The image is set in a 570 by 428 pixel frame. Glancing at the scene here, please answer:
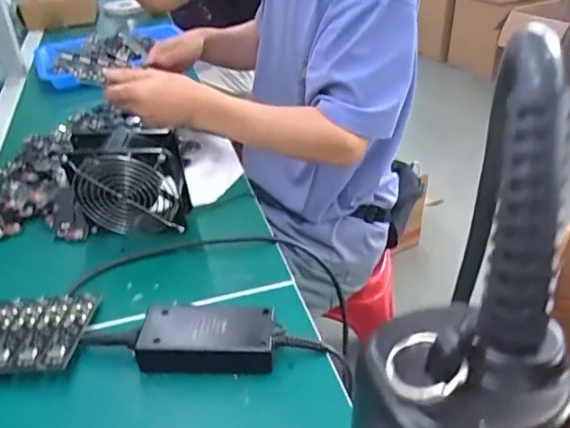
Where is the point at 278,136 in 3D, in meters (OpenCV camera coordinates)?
(-0.009, -0.105, 0.710)

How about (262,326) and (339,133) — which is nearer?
(262,326)

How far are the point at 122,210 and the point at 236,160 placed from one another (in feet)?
0.692

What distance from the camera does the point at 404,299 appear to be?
2.097 meters

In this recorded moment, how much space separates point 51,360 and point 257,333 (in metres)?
0.175

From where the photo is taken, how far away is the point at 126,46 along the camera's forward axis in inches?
43.74

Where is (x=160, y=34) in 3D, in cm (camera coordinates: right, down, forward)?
(-28.5, -41.0, 120.8)

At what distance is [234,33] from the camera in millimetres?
943

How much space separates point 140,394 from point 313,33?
0.499 metres

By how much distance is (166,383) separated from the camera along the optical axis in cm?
44.3

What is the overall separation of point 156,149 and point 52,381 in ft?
0.801

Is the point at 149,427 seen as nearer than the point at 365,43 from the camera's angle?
Yes

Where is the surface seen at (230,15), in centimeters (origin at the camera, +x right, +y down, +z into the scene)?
(-15.9, -58.1, 154.9)

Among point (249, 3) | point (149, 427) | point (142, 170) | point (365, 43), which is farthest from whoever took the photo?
point (249, 3)

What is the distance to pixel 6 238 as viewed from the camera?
0.641 meters

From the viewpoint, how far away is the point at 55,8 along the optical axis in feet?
4.749

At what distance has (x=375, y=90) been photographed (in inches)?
26.95

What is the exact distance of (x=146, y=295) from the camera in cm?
54.1

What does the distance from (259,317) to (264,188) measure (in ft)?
1.585

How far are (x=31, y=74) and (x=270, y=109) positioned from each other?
666mm

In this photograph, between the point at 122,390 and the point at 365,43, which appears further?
the point at 365,43

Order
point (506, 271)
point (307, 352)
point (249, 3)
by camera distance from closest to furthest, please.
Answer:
point (506, 271), point (307, 352), point (249, 3)

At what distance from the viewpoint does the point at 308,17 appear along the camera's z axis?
27.69 inches
